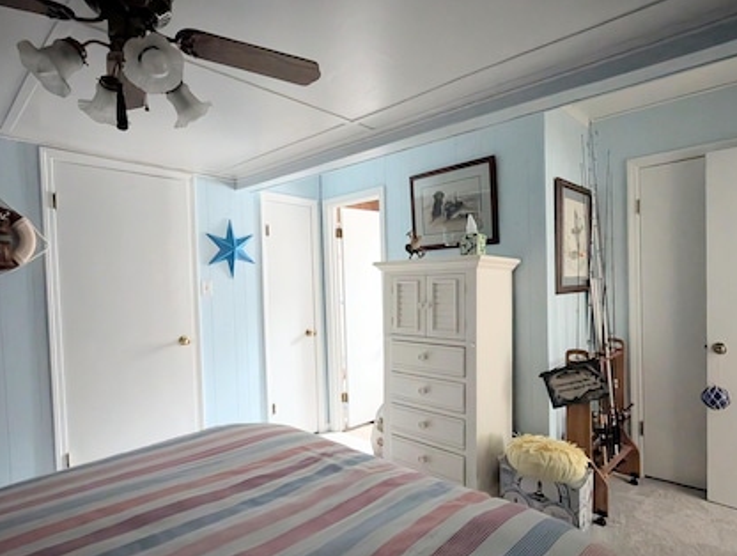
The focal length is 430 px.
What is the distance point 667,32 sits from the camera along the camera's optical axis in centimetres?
154

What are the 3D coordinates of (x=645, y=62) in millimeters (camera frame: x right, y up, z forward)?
(1013, 783, 1619)

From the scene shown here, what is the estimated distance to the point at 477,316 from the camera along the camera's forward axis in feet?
7.66

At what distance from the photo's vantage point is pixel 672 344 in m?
2.73

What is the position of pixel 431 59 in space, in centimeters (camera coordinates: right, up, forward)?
(24, 83, 167)

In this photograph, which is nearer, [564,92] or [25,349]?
[564,92]

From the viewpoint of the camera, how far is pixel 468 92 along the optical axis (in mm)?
1990

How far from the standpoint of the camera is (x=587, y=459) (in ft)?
7.01

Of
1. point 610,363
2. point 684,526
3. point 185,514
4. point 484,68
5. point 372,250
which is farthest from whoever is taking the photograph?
point 372,250

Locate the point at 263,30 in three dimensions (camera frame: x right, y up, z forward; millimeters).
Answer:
(-349, 813, 1445)

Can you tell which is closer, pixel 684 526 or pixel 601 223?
pixel 684 526

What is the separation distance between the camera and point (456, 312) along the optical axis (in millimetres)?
2411

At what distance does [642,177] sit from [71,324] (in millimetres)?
3659

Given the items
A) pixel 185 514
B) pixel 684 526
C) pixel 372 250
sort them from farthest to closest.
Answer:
pixel 372 250
pixel 684 526
pixel 185 514

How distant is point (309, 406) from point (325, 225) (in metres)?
1.62

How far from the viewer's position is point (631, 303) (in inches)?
112

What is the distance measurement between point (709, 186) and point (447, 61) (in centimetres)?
180

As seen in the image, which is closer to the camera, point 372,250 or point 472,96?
point 472,96

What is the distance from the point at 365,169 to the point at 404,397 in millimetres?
1873

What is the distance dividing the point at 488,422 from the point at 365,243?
88.5 inches

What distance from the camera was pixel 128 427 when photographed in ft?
8.91

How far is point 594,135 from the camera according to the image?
2.99 metres

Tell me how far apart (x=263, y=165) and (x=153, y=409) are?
1818mm
